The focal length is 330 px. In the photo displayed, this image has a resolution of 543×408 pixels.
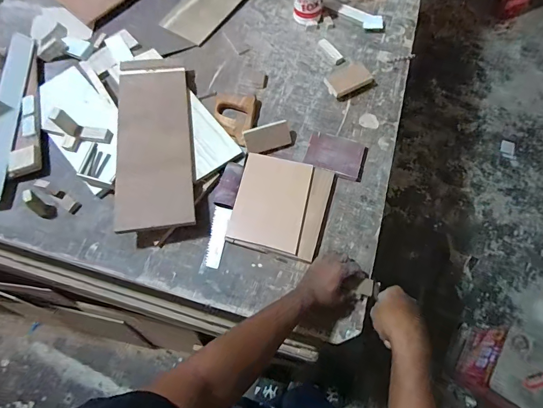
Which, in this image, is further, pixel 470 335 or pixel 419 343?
pixel 470 335

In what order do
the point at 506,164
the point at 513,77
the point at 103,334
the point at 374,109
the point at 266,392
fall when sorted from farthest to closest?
1. the point at 513,77
2. the point at 506,164
3. the point at 103,334
4. the point at 266,392
5. the point at 374,109

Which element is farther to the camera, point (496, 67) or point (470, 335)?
point (496, 67)

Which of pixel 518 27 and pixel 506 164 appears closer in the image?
pixel 506 164

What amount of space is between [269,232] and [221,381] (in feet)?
1.15

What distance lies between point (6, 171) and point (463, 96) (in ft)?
6.59

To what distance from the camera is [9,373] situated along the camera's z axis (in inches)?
54.18

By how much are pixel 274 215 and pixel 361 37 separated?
1.857 ft

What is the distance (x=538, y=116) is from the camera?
1.71 m

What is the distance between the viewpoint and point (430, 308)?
145.4 centimetres

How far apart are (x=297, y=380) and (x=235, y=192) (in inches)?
37.49

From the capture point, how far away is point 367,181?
748 millimetres

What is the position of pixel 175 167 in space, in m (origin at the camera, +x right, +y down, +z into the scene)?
(-0.213, -0.081, 0.735)

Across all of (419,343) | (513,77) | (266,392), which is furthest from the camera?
(513,77)

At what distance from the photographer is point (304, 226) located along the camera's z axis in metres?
0.70

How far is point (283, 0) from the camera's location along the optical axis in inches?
38.22

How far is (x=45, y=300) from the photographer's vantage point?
1076 mm

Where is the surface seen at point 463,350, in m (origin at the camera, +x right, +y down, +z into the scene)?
(0.761, 0.580, 1.318)

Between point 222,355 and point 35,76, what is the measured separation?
867mm

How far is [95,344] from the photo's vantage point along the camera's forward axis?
1.42 meters

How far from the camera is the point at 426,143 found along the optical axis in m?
1.71

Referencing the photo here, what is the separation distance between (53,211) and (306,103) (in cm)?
64.4

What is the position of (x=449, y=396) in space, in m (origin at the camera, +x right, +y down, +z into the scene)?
(0.693, 0.750, 1.296)
